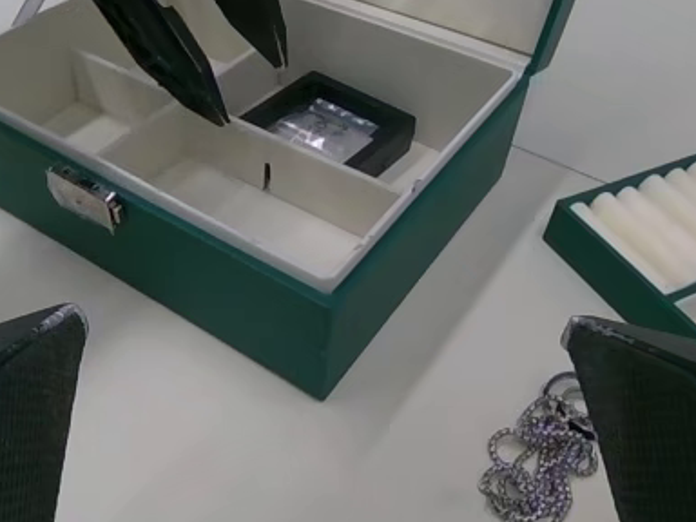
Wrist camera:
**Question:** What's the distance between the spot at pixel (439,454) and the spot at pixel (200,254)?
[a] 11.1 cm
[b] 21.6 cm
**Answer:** a

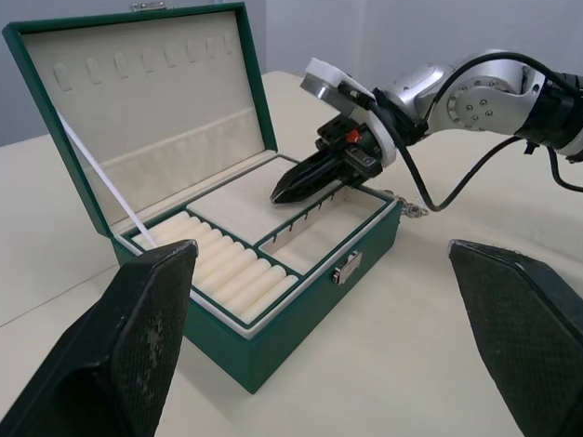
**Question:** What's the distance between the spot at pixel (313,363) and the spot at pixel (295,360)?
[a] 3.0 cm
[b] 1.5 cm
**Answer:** b

